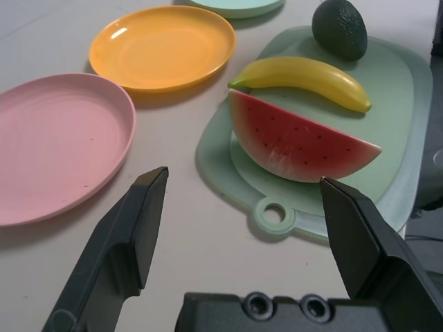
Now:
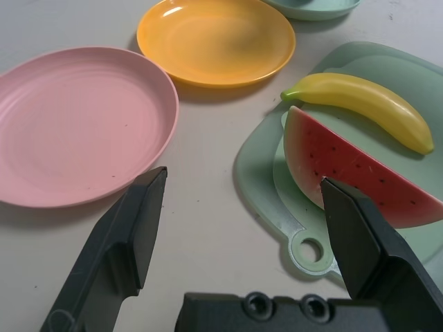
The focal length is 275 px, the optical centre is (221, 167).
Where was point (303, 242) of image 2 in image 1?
[267, 208]
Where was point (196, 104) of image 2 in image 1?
[153, 109]
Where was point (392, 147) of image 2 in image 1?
[336, 112]
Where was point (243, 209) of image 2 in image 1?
[209, 192]
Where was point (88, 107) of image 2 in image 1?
[52, 130]
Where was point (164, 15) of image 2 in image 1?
[112, 37]
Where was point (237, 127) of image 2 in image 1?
[194, 122]
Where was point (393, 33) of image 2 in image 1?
hidden
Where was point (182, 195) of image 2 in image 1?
hidden
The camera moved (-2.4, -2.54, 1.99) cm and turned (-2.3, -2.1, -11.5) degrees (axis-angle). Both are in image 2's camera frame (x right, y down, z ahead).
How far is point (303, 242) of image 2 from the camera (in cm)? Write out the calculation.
In image 1: (267, 208)
Lens distortion: small
With the camera's turn undone = (267, 208) rotated by (2.3, 2.1, 11.5) degrees = (269, 206)
Parallax in y = 206 − 242 = -36 px
Pixels from centre = 206 − 167 = 39 px
Depth = (focal length × move down − pixels from centre × move ahead) / parallax = (275 × (-2.54) − 39 × 1.99) / (-36) = (-698.5 − 77.61) / (-36) = -776.11 / (-36) = 21.6 cm
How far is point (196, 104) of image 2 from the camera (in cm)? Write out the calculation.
In image 1: (153, 109)
Lens distortion: small
With the camera's turn undone = (153, 109) rotated by (2.3, 2.1, 11.5) degrees = (177, 86)
Parallax in x = 177 − 196 = -19 px
Pixels from centre = 177 − 221 = -44 px
Depth = (focal length × move right − pixels from centre × move ahead) / parallax = (275 × (-2.4) − (-44) × 1.99) / (-19) = (-660 − (-87.56)) / (-19) = -572.44 / (-19) = 30.1 cm
